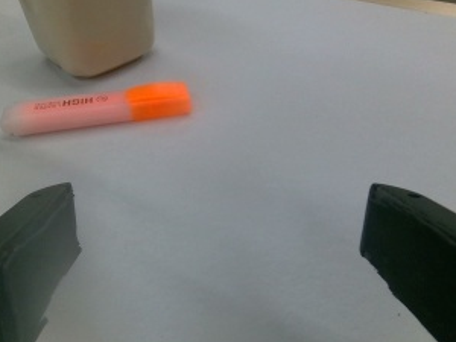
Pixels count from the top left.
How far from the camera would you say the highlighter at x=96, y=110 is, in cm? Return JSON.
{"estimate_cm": 20.8}

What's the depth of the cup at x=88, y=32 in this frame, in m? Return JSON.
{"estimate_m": 0.225}

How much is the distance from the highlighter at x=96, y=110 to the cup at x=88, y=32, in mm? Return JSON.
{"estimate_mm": 60}

